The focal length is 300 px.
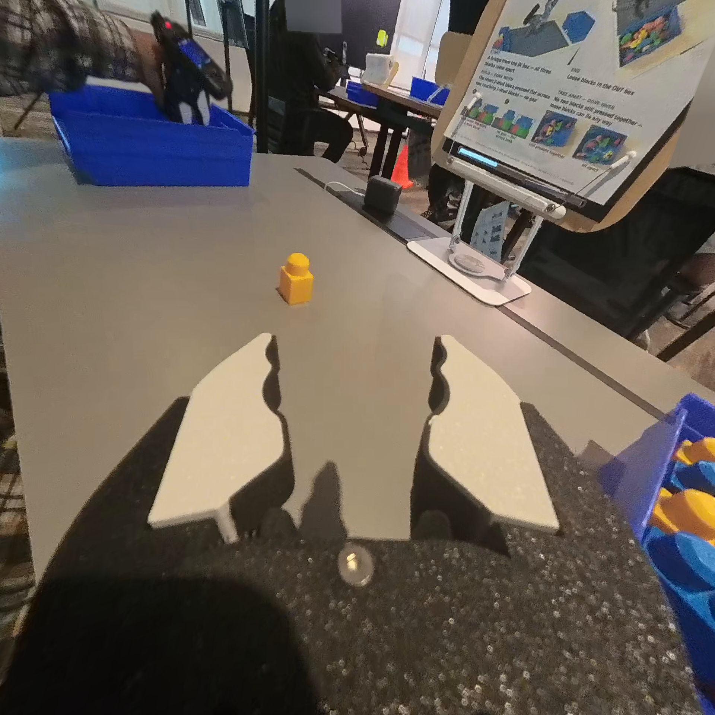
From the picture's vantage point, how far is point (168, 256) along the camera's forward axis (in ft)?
1.344

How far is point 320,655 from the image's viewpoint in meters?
0.040

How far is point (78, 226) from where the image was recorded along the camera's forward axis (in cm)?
41.2

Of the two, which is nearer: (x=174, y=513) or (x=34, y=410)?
(x=174, y=513)

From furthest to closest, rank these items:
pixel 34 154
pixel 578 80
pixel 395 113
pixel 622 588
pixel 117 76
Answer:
pixel 395 113 > pixel 34 154 > pixel 117 76 > pixel 578 80 > pixel 622 588

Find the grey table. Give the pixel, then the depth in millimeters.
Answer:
(135, 278), 363 millimeters

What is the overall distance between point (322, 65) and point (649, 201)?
213.4 centimetres

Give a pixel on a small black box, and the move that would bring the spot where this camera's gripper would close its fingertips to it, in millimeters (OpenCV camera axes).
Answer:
(382, 195), offset (58, -367, 554)

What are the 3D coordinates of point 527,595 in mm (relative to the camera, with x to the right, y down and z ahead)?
(26, 37, 46)

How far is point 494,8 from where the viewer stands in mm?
435

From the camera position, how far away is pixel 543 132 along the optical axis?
0.418m

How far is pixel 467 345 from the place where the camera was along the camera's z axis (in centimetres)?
41.8

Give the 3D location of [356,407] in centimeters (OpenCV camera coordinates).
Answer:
(-0.1, 5.0, 30.2)

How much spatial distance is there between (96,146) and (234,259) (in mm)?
284

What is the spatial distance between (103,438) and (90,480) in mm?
33

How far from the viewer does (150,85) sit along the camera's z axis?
0.527 metres

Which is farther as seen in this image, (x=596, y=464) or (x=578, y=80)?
(x=578, y=80)

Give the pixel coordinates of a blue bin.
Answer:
(639,475)

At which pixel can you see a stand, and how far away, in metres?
(514, 191), 0.446 metres

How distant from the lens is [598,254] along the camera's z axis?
106.2 centimetres

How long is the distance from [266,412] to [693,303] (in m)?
4.367
